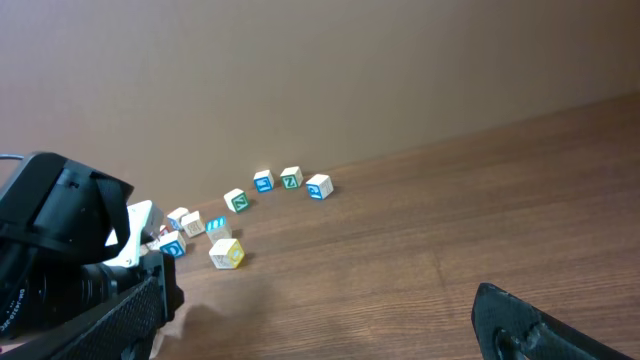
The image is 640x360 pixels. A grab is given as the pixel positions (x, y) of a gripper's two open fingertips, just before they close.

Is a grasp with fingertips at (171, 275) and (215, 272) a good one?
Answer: No

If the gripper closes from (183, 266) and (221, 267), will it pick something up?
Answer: No

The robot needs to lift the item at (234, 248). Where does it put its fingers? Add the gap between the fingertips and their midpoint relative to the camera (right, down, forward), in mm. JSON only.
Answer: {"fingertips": [[206, 274], [251, 244]], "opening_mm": 72, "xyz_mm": [-120, 110, 449]}

